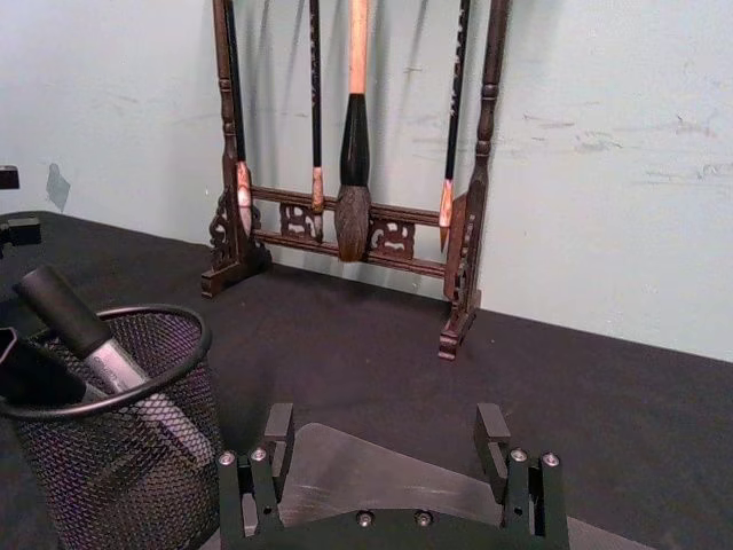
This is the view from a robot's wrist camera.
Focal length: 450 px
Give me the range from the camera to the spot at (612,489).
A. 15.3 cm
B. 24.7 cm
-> B
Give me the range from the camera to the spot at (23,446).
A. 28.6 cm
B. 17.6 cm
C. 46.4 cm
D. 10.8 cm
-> B
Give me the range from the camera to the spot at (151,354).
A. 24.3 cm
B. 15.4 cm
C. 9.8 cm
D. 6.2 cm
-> A
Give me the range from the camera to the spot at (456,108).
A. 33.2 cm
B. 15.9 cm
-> A
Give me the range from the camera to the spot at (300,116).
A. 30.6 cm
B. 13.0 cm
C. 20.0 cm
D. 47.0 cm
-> D
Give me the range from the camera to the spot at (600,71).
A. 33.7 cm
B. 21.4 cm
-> A
